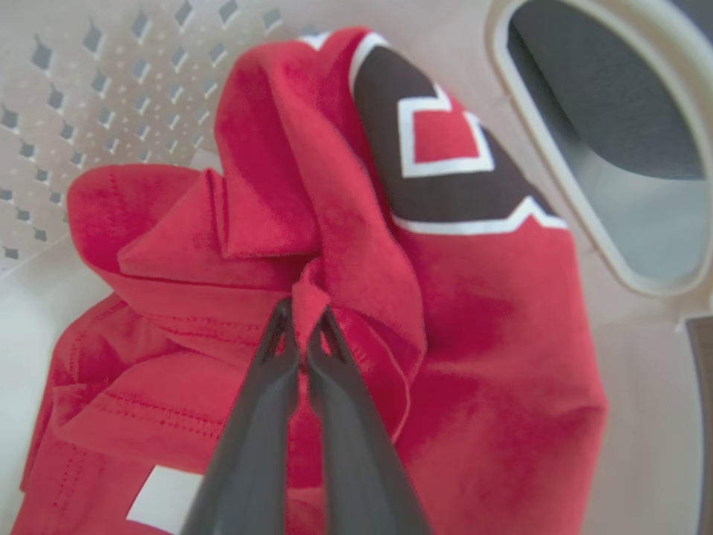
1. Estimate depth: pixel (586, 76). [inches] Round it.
It's about 11 inches away.
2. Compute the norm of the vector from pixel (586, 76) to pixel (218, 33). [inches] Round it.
Approximately 11 inches.
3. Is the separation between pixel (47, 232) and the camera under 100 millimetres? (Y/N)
N
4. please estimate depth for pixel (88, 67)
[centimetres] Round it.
8 centimetres or so.
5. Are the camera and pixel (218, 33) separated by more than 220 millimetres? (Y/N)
N
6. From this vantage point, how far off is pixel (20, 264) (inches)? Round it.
The depth is 5 inches.
